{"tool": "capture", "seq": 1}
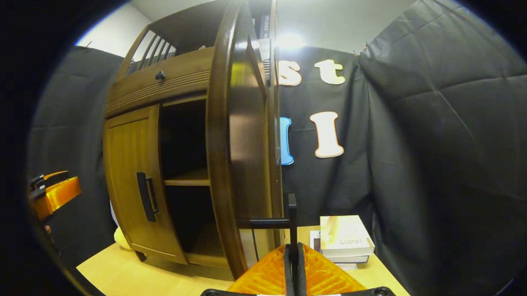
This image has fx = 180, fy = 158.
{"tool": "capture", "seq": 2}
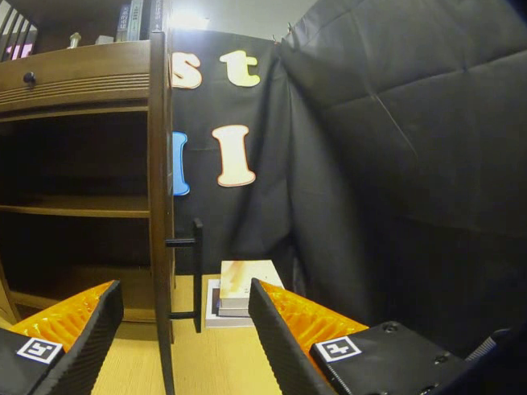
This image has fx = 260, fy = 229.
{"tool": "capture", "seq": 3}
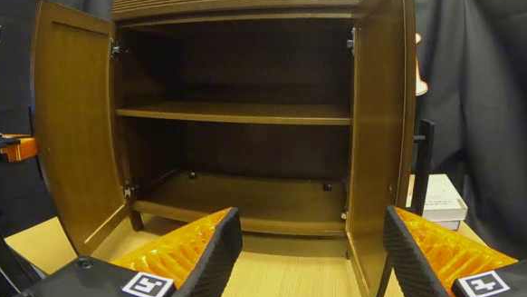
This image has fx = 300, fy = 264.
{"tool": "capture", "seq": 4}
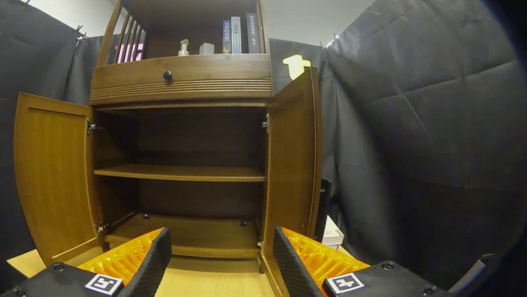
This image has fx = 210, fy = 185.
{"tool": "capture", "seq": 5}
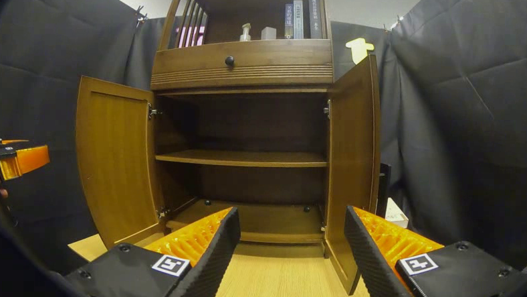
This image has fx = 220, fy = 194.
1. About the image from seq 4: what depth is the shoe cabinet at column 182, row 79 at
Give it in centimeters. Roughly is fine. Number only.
52
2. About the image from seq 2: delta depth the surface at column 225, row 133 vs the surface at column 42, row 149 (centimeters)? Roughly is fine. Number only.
59
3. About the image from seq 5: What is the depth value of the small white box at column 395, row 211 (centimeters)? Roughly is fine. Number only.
68
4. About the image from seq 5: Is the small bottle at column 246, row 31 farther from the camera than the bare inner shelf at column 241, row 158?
yes
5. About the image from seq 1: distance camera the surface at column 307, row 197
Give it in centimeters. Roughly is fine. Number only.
105
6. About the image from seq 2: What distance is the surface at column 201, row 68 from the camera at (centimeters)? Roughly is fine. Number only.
118
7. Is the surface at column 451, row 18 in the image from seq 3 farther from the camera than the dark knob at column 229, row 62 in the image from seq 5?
yes
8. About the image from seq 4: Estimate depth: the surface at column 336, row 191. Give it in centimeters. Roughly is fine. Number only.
125
